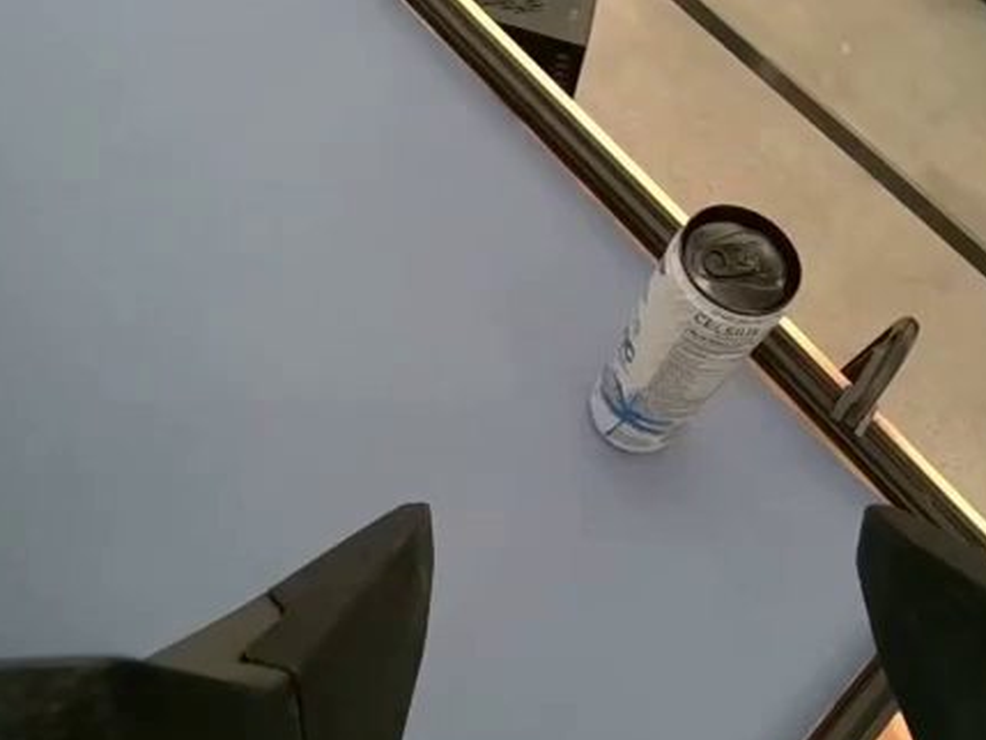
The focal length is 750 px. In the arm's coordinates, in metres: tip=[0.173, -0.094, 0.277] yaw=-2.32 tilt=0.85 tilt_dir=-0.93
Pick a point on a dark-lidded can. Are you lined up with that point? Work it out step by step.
Dark-lidded can: at (727, 274)
Spot straight below the gripper: (488, 715)
Gap right in the picture ≈ 0.074 m
Gap up in the picture ≈ 0.157 m
Picture right, in the arm's axes = (cos(yaw), sin(yaw)) = (cos(-2.32), sin(-2.32)) = (-0.681, -0.732)
Picture up, in the arm's axes = (-sin(yaw), cos(yaw)) = (0.732, -0.681)
Move = gap right × picture right + gap up × picture up = 0.074 × (-0.681, -0.732) + 0.157 × (0.732, -0.681) = (0.065, -0.161) m
New position = tip + move = (0.173, -0.094) + (0.065, -0.161) = (0.238, -0.255) m
Distance to move = √(0.065² + (-0.161)²) = 0.174 m
Lined up (within 0.02 m)? 0.174 ≥ 0.02, so no
